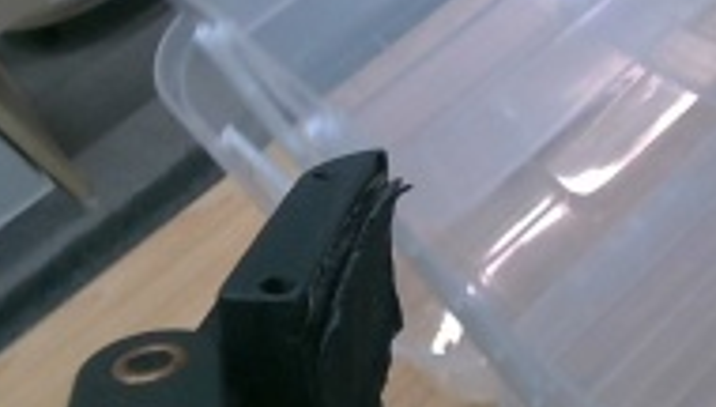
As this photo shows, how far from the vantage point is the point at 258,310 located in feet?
0.242

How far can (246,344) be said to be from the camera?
0.075 meters

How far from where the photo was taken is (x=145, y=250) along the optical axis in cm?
47.4

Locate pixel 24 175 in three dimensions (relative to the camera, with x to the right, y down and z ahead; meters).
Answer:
(-0.529, -0.049, 1.440)

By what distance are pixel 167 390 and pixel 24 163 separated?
145.6cm

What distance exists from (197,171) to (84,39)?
22.96 inches

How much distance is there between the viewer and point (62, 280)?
144.5 cm

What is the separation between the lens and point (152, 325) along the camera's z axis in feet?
1.483

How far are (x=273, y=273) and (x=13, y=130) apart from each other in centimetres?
142.1

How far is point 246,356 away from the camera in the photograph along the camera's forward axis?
0.247 feet

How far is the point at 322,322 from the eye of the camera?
0.078 m

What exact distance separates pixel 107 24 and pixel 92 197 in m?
0.533

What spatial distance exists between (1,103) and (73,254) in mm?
268

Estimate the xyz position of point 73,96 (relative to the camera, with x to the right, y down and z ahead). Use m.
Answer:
(-0.556, -0.218, 1.750)

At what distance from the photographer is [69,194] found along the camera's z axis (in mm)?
1489

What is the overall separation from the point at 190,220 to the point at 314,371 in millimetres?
408

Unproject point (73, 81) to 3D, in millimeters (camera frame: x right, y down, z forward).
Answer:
(-569, -254, 1790)

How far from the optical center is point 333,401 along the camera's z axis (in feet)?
0.260
